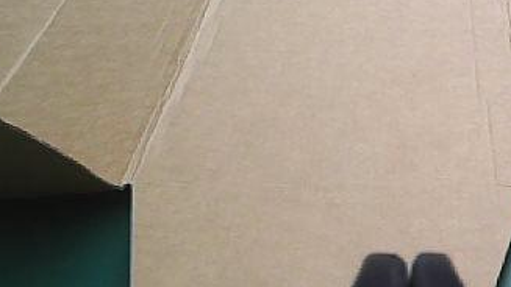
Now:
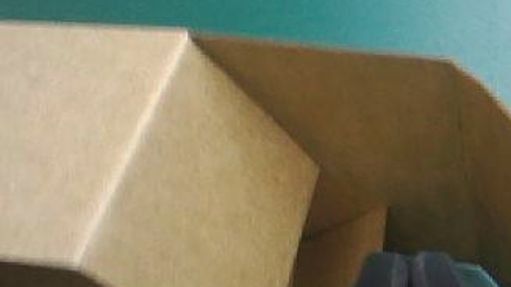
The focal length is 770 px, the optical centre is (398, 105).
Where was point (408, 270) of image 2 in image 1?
on the gripper
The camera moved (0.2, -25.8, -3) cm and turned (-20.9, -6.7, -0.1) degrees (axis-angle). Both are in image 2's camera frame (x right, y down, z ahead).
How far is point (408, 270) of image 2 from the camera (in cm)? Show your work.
Match in image 1: it moves with the camera, so can't triangulate
Depth ~ 11.1 cm
